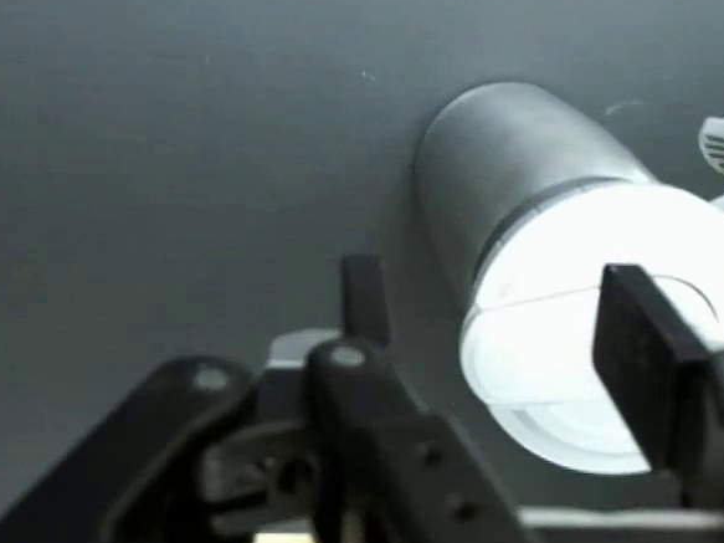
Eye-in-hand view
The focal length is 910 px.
Find the depth of point [626, 388]. 15.5 cm
the depth at point [72, 324]? 51.5 cm
What's the depth to point [507, 485]? 55.3 cm
Which of point [643, 313] and point [442, 190] is the camera farther from? Point [442, 190]
If you measured straight from point [723, 85] to point [626, 388] with a ruler, what would you get? 36.9 cm
Taking 6 cm as the threshold, is point [160, 521] beyond it from the camera? Yes
